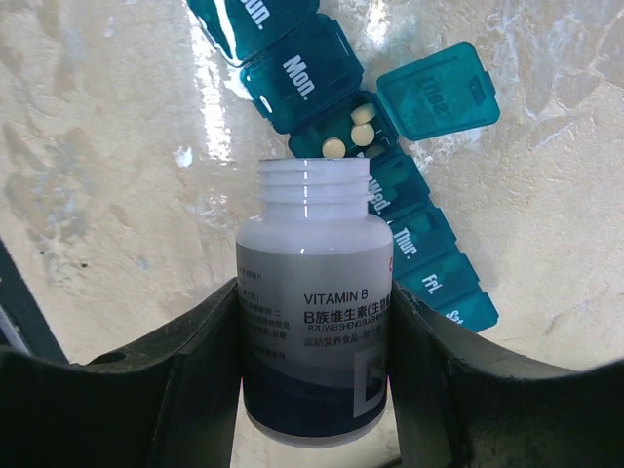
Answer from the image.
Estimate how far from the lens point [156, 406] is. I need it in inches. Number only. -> 2.4
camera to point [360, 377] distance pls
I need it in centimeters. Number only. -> 11.1
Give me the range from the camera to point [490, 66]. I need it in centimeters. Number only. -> 15.7
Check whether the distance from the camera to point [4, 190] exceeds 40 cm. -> No.
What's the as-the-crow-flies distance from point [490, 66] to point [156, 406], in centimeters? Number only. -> 16.8
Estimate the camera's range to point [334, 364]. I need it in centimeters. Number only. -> 10.7
